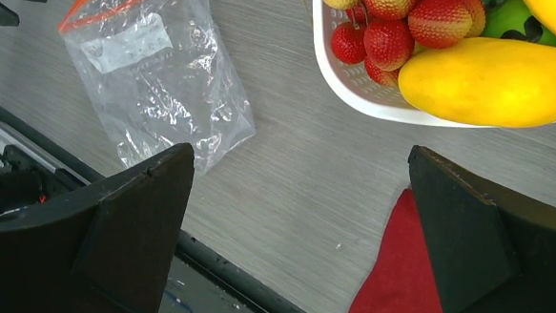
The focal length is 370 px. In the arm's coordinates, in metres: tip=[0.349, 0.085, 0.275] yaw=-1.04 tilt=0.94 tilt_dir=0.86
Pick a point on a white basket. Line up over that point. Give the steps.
White basket: at (378, 101)
Where the gripper would land: (403, 124)
Error right in the picture ≈ -0.008 m
Error up in the picture ≈ 0.022 m
Picture right, in the arm's axes = (cos(yaw), sin(yaw)) = (cos(-1.04), sin(-1.04)) = (0.506, -0.862)
Picture up, in the arm's axes = (-sin(yaw), cos(yaw)) = (0.862, 0.506)
Move = error right × picture right + error up × picture up = -0.008 × (0.506, -0.862) + 0.022 × (0.862, 0.506) = (0.015, 0.018) m
New position = tip + move = (0.349, 0.085) + (0.015, 0.018) = (0.364, 0.103) m
Distance to move = √(0.015² + 0.018²) = 0.023 m
Lined up before moving (within 0.02 m)? 0.023 ≥ 0.02, so no
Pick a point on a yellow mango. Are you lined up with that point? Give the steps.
Yellow mango: at (480, 82)
Where the gripper would land: (403, 124)
Error right in the picture ≈ 0.069 m
Error up in the picture ≈ 0.034 m
Picture right, in the arm's axes = (cos(yaw), sin(yaw)) = (cos(-1.04), sin(-1.04)) = (0.506, -0.862)
Picture up, in the arm's axes = (-sin(yaw), cos(yaw)) = (0.862, 0.506)
Move = error right × picture right + error up × picture up = 0.069 × (0.506, -0.862) + 0.034 × (0.862, 0.506) = (0.064, -0.042) m
New position = tip + move = (0.349, 0.085) + (0.064, -0.042) = (0.413, 0.043) m
Distance to move = √(0.064² + (-0.042)²) = 0.077 m
Lined up (within 0.02 m)? 0.077 ≥ 0.02, so no
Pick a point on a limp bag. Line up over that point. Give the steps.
Limp bag: at (149, 54)
Where the gripper would land: (403, 124)
Error right in the picture ≈ -0.351 m
Error up in the picture ≈ 0.086 m
Picture right, in the arm's axes = (cos(yaw), sin(yaw)) = (cos(-1.04), sin(-1.04)) = (0.506, -0.862)
Picture up, in the arm's axes = (-sin(yaw), cos(yaw)) = (0.862, 0.506)
Move = error right × picture right + error up × picture up = -0.351 × (0.506, -0.862) + 0.086 × (0.862, 0.506) = (-0.103, 0.346) m
New position = tip + move = (0.349, 0.085) + (-0.103, 0.346) = (0.246, 0.431) m
Distance to move = √((-0.103)² + 0.346²) = 0.361 m
Lined up before moving (within 0.02 m)? 0.361 ≥ 0.02, so no
